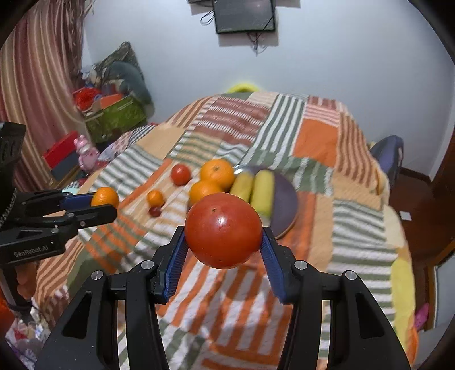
Input: Stretching a string straight from the camera to each, which of the round red tomato at 223,228 or the orange at 217,171 needs more string?
Output: the orange
Input: Rebuilding this photo as paper cutout layers, should the round red tomato at 223,228 be placed behind the orange at 217,171?
Output: no
